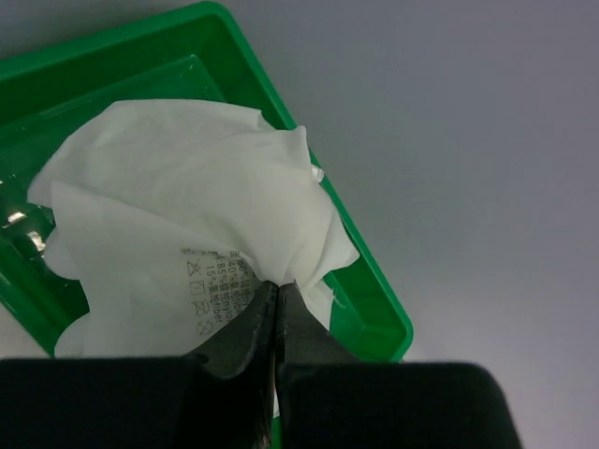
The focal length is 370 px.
Of the white cloth near (188, 207) and point (340, 336), the one farther from the camera is point (340, 336).
When point (246, 139) and point (445, 336) are compared by distance to the camera, the closer is point (246, 139).
Given point (474, 336) and point (123, 47), the farther one from the lens is point (474, 336).
